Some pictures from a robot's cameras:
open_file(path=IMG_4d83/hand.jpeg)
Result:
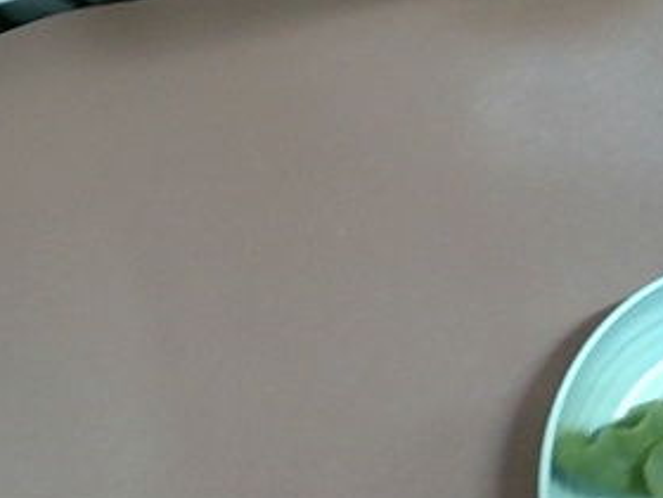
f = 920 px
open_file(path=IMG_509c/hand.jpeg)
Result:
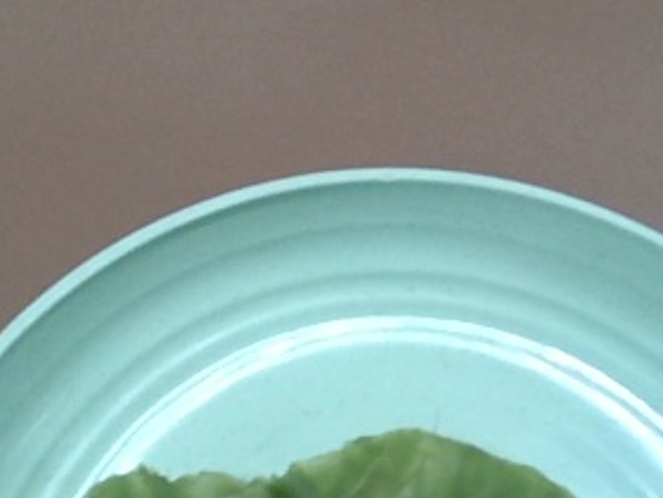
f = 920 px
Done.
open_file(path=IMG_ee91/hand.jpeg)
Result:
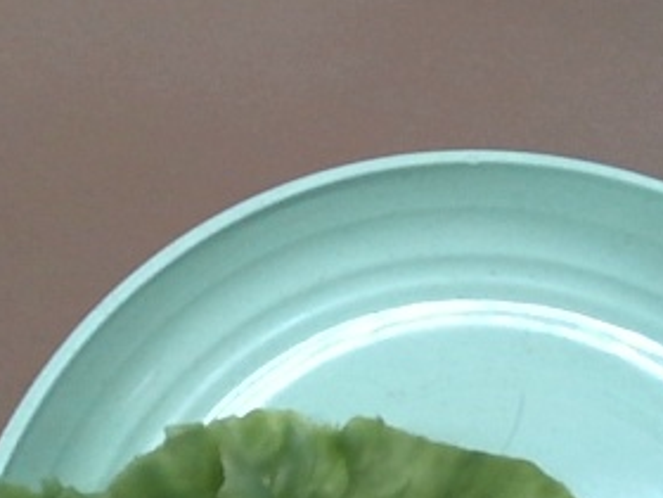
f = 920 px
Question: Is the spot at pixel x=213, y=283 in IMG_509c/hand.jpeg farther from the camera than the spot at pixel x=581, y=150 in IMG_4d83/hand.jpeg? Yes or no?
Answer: No.

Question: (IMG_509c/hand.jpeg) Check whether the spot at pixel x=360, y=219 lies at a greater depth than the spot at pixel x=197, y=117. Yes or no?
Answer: No.

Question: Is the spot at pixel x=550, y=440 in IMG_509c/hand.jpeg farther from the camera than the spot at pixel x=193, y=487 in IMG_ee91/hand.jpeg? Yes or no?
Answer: Yes.

